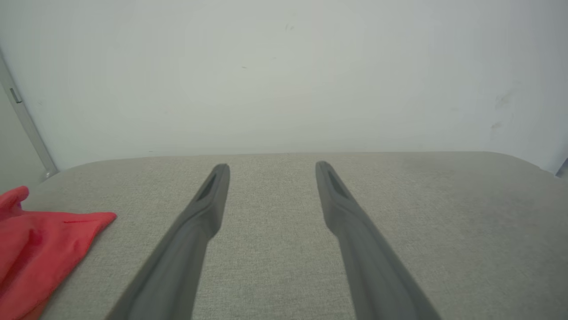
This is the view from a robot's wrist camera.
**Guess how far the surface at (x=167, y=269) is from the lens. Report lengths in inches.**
2.3

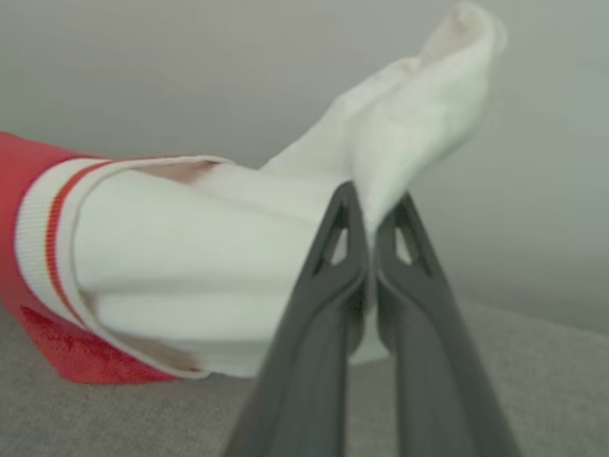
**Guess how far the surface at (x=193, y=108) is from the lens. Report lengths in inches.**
15.1

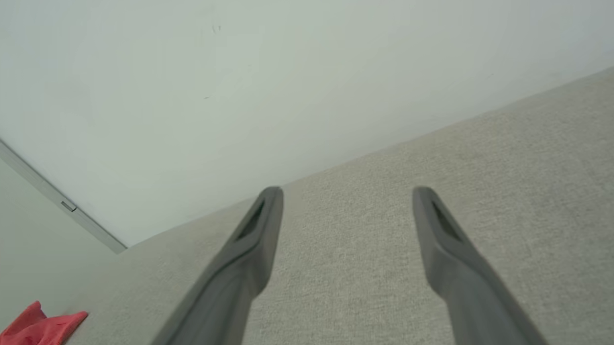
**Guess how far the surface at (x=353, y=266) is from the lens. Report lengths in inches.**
11.4

